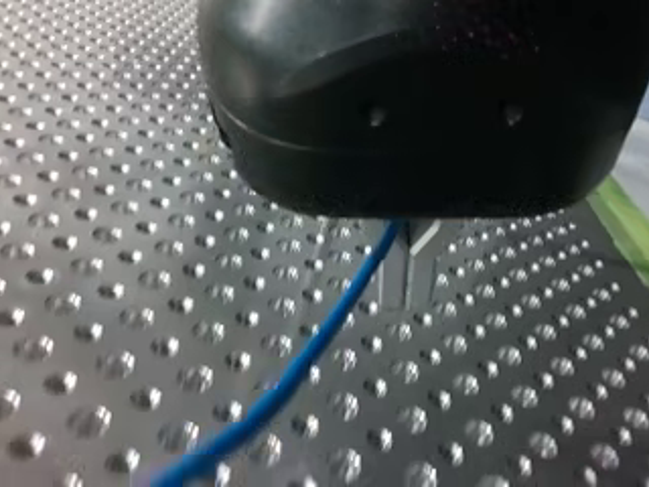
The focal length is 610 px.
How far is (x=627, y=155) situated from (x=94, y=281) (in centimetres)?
48.2

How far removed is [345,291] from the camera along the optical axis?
21.7 cm

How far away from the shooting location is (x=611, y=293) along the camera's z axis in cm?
27.1

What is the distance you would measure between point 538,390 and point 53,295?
0.15 meters

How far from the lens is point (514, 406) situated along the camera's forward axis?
0.18 m

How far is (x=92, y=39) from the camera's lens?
388 mm

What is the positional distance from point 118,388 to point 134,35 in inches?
12.65

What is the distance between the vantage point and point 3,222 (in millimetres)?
201

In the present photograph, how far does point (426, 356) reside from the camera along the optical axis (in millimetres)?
195

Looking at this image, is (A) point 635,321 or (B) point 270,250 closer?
(B) point 270,250

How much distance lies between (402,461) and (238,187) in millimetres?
147

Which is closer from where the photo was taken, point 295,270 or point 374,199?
point 374,199

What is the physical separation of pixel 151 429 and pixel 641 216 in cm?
33.9

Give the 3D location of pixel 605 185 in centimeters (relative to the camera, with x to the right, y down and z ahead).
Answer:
(19.3, -4.0, 41.5)

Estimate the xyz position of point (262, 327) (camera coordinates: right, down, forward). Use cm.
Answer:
(-1.9, 2.6, 18.8)

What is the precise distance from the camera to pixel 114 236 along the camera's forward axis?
213mm

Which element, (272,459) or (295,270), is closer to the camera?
(272,459)

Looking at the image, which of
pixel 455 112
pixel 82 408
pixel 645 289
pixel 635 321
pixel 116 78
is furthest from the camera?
pixel 116 78

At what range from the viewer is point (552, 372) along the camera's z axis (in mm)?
206

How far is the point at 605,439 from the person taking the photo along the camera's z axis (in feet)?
0.60

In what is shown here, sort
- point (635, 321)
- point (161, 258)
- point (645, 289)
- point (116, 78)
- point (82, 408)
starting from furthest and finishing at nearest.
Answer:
point (116, 78)
point (645, 289)
point (635, 321)
point (161, 258)
point (82, 408)

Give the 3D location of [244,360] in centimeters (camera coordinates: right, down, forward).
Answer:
(-2.2, 3.3, 17.3)

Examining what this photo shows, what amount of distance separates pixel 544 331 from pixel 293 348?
0.10 meters
